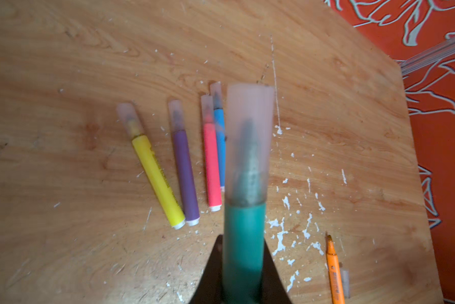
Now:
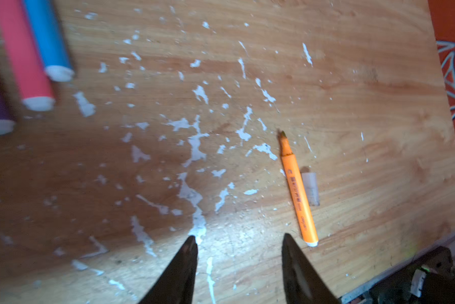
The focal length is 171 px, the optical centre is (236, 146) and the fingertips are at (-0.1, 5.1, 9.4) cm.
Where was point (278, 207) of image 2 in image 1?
[322, 294]
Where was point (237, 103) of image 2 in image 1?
[304, 210]
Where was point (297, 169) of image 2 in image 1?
[338, 266]
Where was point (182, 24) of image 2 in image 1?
[281, 154]
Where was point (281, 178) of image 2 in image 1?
[325, 270]
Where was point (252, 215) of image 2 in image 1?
[307, 298]
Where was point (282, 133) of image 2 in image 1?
[329, 236]
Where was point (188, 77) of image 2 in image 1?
[280, 190]
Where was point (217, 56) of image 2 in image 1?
[296, 176]
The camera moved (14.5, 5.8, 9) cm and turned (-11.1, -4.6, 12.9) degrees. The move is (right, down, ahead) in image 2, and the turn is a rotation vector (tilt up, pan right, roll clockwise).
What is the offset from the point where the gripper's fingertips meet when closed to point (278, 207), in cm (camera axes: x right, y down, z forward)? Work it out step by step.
Match in image 1: (322, 294)
Lens distortion: small
Without the rotation = (322, 294) rotated by (11.1, 4.6, -12.9) degrees = (353, 228)
Parallax in x = 353 - 278 = 75 px
Pixels from centre = 353 - 236 = 117 px
Depth = (focal length * move right - pixels from centre * move ahead) / parallax = (171 * 14.5 - 117 * 9) / 75 = (2479.5 - 1053) / 75 = 1426.5 / 75 = 19.0 cm
Right of the camera ~ 4.8 cm
Down from the camera ~ 6.4 cm
Offset = (right, down, depth) - fingertips = (4.8, 6.4, 19.0) - (-0.1, 5.1, 9.4) = (4.9, 1.3, 9.6) cm
Would closing now pinch that exact spot? no
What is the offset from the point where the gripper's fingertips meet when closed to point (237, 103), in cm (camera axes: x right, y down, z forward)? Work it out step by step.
Match in image 1: (304, 210)
Lens distortion: small
Without the rotation = (304, 210) rotated by (11.1, 4.6, -12.9) degrees = (326, 158)
Parallax in x = 326 - 237 = 89 px
Pixels from centre = 326 - 236 = 90 px
Depth = (focal length * move right - pixels from centre * move ahead) / parallax = (171 * 14.5 - 90 * 9) / 89 = (2479.5 - 810) / 89 = 1669.5 / 89 = 18.8 cm
Right of the camera ~ 0.1 cm
Down from the camera ~ -4.4 cm
Offset = (right, down, depth) - fingertips = (0.1, -4.4, 18.8) - (-0.1, 5.1, 9.4) = (0.2, -9.5, 9.4) cm
Would closing now pinch that exact spot? no
